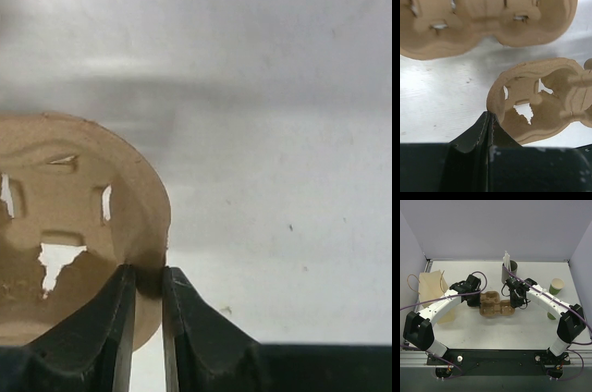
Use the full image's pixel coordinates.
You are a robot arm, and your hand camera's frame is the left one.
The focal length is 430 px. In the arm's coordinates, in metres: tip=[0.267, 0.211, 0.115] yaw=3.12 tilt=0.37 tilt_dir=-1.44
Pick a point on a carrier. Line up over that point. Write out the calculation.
Carrier: pixel (6, 212)
Spot straight below the gripper: (147, 275)
Gap right in the image ~ -0.063 m
Gap up in the image ~ 0.004 m
Image right, in the arm's axes = (cos(yaw), sin(yaw)) = (cos(3.12), sin(3.12)) = (-1.000, 0.022)
Image up, in the arm's axes = (-sin(yaw), cos(yaw)) = (-0.022, -1.000)
Move = gap right * image right + gap up * image up = -0.063 * (-1.000, 0.022) + 0.004 * (-0.022, -1.000) = (0.063, -0.005) m
New position = tip + move = (0.267, 0.211) + (0.063, -0.005) = (0.330, 0.206) m
Length of the move = sqrt(0.063**2 + (-0.005)**2) = 0.063 m
Lined up already (within 0.02 m)? 0.063 >= 0.02, so no
